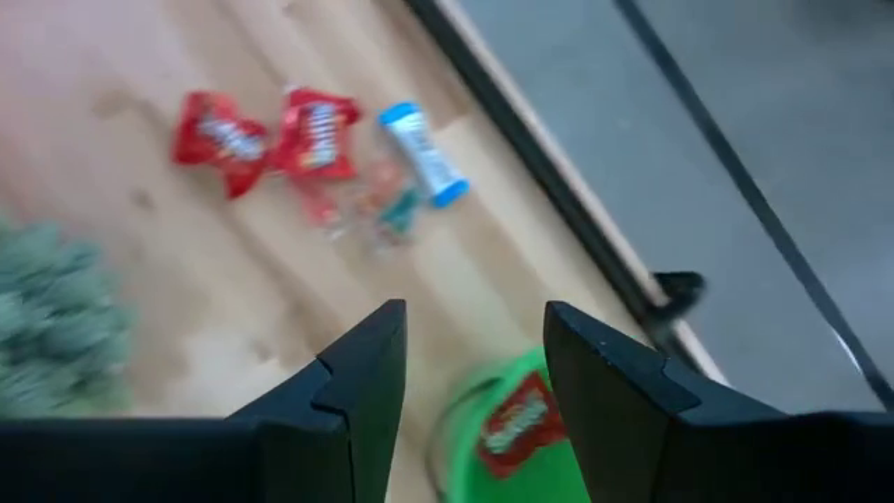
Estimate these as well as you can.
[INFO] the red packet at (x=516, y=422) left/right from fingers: 4.9 centimetres right
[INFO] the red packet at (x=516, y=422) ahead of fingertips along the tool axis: 21.2 centimetres
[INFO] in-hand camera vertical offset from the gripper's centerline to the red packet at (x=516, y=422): 21.6 centimetres down
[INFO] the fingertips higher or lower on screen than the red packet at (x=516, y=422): higher
